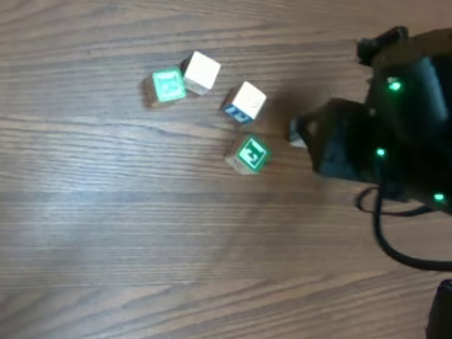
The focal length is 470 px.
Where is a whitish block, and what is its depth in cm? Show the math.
Location: (199, 69)
Endpoints: (189, 90), (208, 57)
Size in pixels = √((208 - 189)² + (90 - 57)²) = 38 px
Real size ≈ 3.8 cm
Depth = focal length · real size / size in pixels = 470 · 3.8 / 38 = 47.0 cm
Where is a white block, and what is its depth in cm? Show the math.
Location: (246, 101)
Endpoints: (234, 117), (255, 87)
Size in pixels = √((255 - 234)² + (117 - 87)²) = 37 px
Real size ≈ 3.7 cm
Depth = focal length · real size / size in pixels = 470 · 3.7 / 37 = 47.0 cm
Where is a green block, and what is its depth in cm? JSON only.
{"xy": [167, 77], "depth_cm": 46.3}
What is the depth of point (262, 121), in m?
0.52
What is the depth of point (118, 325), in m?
0.45
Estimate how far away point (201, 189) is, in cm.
49.0
